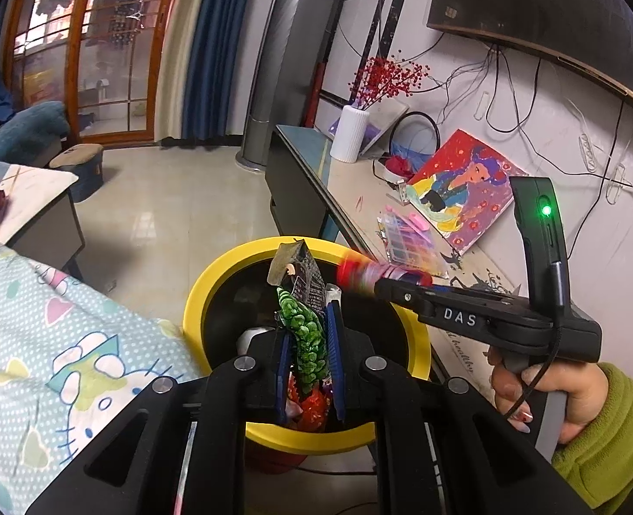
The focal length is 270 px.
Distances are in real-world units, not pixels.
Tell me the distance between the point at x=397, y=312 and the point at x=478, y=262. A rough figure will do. It's about 453 mm.
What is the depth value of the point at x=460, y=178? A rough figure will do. The point at x=460, y=178 sits about 662 mm away.
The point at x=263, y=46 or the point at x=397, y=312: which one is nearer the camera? The point at x=397, y=312.
